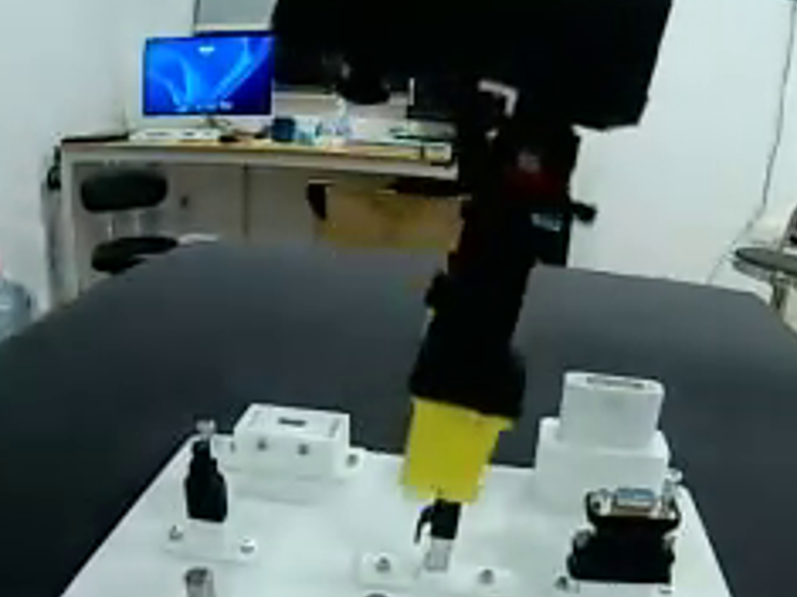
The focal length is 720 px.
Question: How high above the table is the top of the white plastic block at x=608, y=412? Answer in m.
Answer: 0.061 m.

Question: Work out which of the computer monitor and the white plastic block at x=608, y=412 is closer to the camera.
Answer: The white plastic block.

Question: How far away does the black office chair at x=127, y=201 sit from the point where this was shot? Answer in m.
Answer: 2.115 m.

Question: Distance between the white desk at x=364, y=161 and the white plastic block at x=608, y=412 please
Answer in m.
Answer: 2.232 m.

